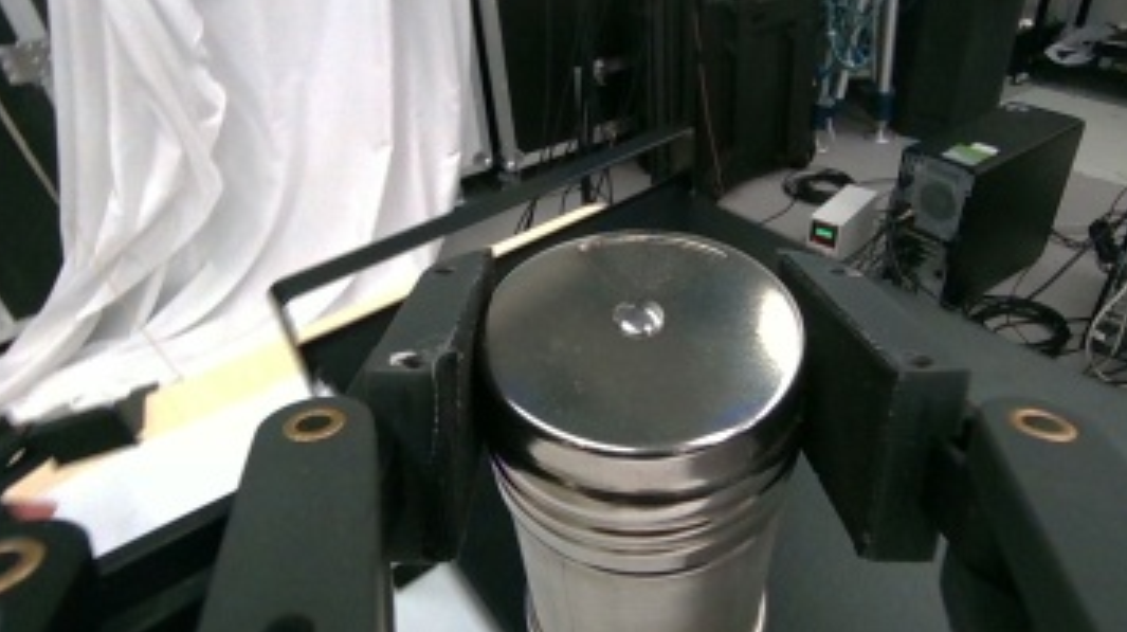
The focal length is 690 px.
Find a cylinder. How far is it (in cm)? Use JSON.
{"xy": [642, 344], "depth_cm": 7.5}
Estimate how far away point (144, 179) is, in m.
1.460
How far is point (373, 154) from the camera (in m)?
1.679
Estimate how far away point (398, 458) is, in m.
0.069
